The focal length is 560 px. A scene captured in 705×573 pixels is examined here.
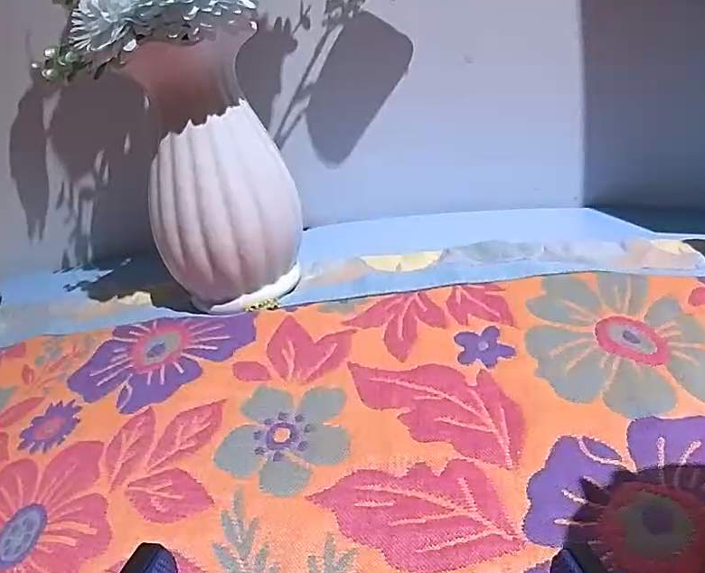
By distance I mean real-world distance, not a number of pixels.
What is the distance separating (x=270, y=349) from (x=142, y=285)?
7.10 inches

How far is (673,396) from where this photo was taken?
7.94 inches

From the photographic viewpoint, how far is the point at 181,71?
0.905 ft

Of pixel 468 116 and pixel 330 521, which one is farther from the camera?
pixel 468 116

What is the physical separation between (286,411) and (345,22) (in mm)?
286

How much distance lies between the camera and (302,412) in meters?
0.236

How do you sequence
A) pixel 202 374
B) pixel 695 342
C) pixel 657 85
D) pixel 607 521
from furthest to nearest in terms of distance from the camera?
pixel 657 85
pixel 202 374
pixel 695 342
pixel 607 521

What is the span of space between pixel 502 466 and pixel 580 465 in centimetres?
2.9

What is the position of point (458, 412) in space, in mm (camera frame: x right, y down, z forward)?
(43, 50, 218)

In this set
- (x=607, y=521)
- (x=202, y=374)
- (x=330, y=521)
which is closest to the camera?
(x=607, y=521)

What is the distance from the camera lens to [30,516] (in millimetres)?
202

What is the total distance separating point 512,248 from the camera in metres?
0.350

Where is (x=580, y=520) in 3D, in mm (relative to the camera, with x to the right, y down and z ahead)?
(75, 74, 160)

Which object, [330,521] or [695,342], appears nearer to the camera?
[330,521]

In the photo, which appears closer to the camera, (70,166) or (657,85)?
(657,85)

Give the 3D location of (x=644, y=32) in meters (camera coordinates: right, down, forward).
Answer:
(0.208, -0.198, 0.341)

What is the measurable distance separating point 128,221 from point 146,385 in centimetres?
25.3

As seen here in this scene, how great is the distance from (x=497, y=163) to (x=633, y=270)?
15.6cm

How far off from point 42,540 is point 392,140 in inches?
13.76

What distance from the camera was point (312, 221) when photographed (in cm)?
45.4

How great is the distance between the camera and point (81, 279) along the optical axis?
46.7cm

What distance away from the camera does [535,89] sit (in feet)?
1.246

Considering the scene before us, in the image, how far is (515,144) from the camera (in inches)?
15.84
